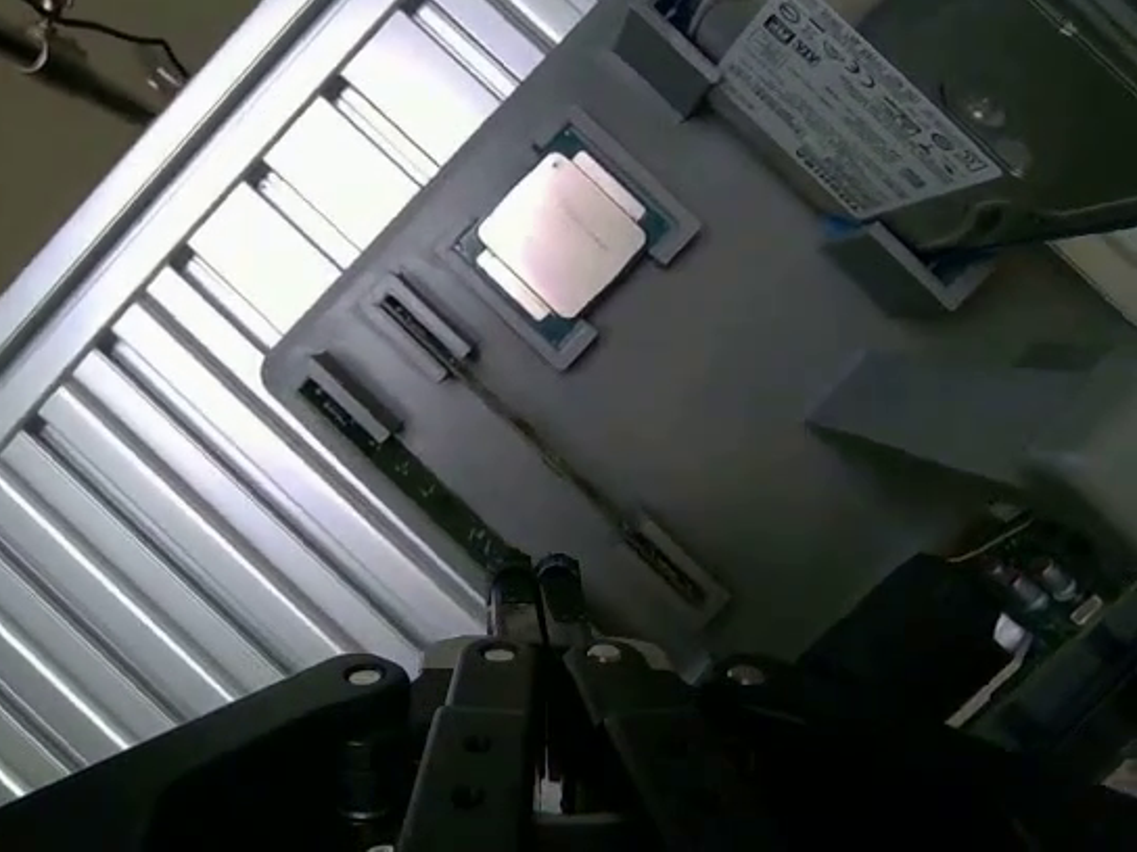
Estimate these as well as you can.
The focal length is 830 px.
With a dark bar growing down from the image's top, would the ram stay uncovered longer than the processor? -> Yes.
If crop_x is updated from the hard drive's center x to the ram's center x, does the crop move toward the right or left? -> Left.
If the items were numbered upward starting from the bottom of the picture, which of the hard drive or the ram gets the larger number? -> The hard drive.
Would the claim 'the hard drive sits to the left of the processor from the camera's view' be accurate? -> No.
By the rule that equal-sized things look smaller with distance, which of two equal-sized objects at these positions would seem largest, the hard drive or the ram? -> The hard drive.
In a depth visualization where nearer surfaces are drawn brighter, which would appear brighter, the ram or the hard drive? -> The hard drive.
